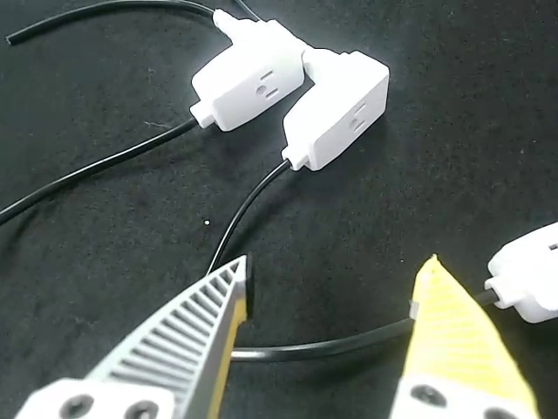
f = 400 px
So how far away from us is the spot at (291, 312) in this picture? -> 164mm.
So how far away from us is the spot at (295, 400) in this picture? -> 153mm.
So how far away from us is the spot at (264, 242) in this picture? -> 176mm.
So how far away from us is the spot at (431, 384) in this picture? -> 74mm.
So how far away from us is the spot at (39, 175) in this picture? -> 195mm.
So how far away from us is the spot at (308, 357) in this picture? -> 158mm.
